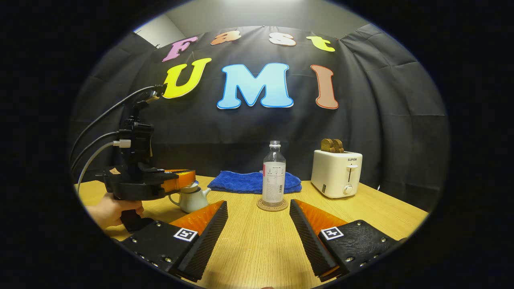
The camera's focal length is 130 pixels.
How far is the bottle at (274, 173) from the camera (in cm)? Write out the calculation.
Actual size ≈ 5.4 cm
Edges: (262, 172), (285, 174)
Size in pixels = √((285 − 262)² + (174 − 172)²) = 23 px
Depth = focal length × actual size ÷ size in pixels = 130 × 5.4 ÷ 23 = 30.5 cm
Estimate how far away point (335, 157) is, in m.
0.308
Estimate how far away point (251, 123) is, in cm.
53.3
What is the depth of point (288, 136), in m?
0.533
